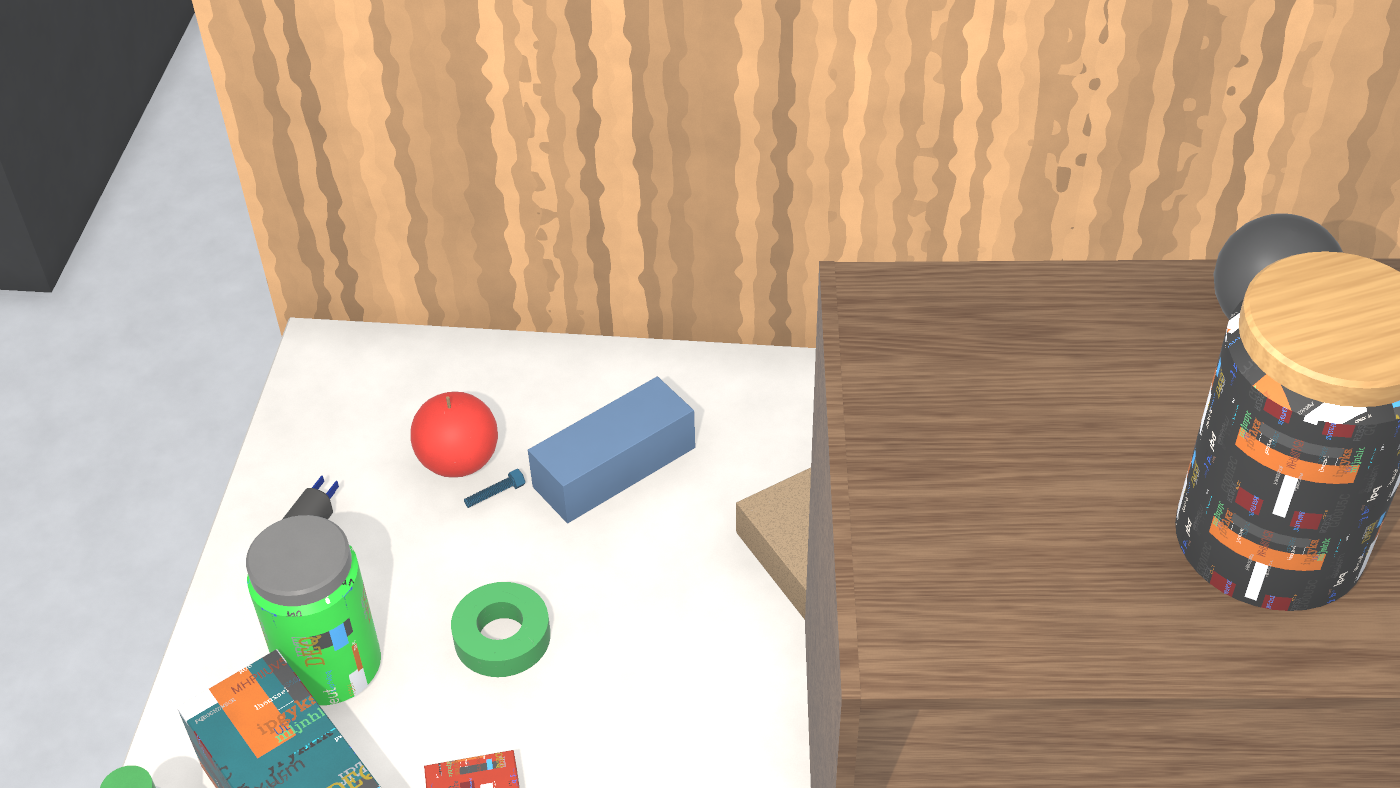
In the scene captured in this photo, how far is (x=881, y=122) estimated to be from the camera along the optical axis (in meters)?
1.258

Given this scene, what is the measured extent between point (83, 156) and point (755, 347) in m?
1.438

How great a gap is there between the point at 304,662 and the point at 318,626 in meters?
0.039

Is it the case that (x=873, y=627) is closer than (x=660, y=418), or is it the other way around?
(x=873, y=627)

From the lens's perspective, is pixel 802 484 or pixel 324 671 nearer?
pixel 324 671

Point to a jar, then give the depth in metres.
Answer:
(1298, 434), 0.737 metres

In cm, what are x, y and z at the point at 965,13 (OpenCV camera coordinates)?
(17.7, -25.3, 118.6)

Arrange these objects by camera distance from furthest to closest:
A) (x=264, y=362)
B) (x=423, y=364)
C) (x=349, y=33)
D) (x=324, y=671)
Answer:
(x=264, y=362) → (x=423, y=364) → (x=349, y=33) → (x=324, y=671)

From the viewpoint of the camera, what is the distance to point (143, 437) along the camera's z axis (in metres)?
2.247

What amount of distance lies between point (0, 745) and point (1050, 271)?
142.3 centimetres

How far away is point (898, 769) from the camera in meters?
0.961

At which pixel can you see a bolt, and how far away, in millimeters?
(498, 487), 1321 millimeters

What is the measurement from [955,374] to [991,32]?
1.167ft

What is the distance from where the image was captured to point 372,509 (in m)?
1.321

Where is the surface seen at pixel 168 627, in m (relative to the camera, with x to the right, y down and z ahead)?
(-0.610, 0.268, 2.043)

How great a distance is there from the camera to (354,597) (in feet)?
3.765

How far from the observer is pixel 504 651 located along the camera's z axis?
1.208 metres

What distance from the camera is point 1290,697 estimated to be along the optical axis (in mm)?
792

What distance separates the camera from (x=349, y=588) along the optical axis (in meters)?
1.138
